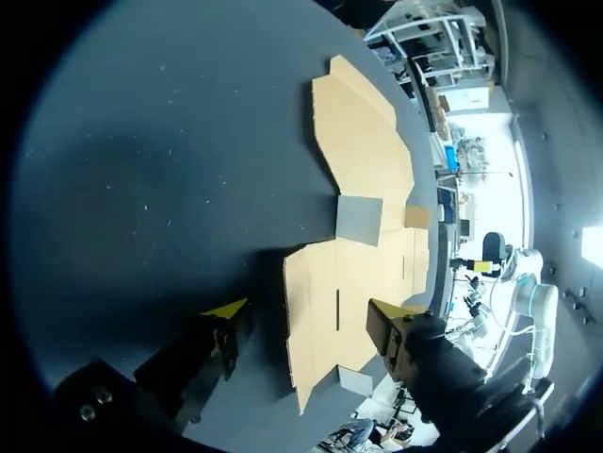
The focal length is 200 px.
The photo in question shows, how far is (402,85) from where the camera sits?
2.378 meters

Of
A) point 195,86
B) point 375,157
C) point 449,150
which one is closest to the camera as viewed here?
point 195,86

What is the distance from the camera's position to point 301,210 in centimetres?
14.4

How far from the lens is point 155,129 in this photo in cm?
7.0

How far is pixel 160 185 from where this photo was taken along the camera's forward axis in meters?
0.076

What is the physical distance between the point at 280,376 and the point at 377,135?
29.6cm

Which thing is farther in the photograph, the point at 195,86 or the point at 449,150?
the point at 449,150

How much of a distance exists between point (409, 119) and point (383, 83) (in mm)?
150

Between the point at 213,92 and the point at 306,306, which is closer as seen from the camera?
the point at 213,92

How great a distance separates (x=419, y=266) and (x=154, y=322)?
1.457 feet

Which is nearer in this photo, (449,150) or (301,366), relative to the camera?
(301,366)

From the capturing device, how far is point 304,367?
14.4 cm

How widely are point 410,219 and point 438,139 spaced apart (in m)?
1.254

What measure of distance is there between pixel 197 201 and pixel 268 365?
0.400 ft

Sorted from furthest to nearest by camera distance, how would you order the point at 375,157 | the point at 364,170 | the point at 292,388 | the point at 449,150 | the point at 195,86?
the point at 449,150, the point at 375,157, the point at 364,170, the point at 292,388, the point at 195,86

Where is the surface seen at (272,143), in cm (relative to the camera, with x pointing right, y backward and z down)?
(-2.6, -12.5, -6.1)

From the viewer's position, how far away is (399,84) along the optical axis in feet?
1.272

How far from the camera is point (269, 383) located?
4.76 inches

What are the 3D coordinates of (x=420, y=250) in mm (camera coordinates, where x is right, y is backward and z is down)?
(235, -376, 37)

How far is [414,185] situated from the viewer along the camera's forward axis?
373 millimetres

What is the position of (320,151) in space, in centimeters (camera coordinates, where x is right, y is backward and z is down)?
(0.9, -16.0, -7.0)

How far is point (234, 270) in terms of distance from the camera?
107mm

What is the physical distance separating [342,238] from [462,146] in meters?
4.938
